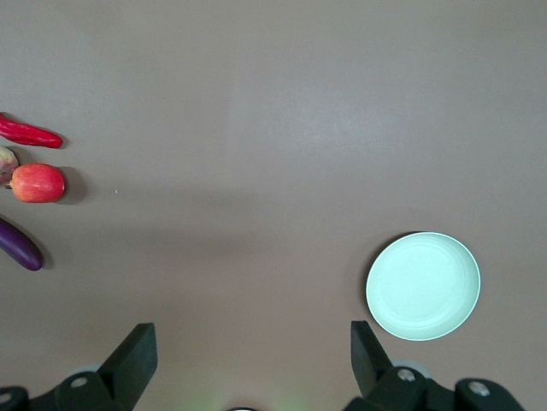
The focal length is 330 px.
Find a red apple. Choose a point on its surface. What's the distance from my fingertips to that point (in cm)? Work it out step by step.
Where the fingertips would meet: at (253, 327), depth ≈ 16.4 cm
Red apple: at (37, 181), depth ≈ 56.3 cm
Ahead = object depth - fingertip depth = 56.3 - 16.4 = 39.9 cm
Right of the fingertips ≈ -39.9 cm
Down from the fingertips ≈ -10.2 cm
Straight-line distance = √(ahead² + right² + down²) = √(39.9² + (-39.9)² + (-10.2)²) = 57.3 cm
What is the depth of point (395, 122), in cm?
61.6
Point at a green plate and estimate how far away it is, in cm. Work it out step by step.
Position in the image: (424, 278)
Edge pixels: (382, 327), (463, 245)
Apparent size = √((463 - 382)² + (327 - 245)²) = 115 px
Real size ≈ 22.4 cm
Distance = focal length · real size / apparent size = 330 · 22.4 / 115 = 64.3 cm
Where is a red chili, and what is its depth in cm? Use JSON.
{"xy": [21, 133], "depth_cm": 57.9}
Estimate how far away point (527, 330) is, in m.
0.68
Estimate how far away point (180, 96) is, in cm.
60.7
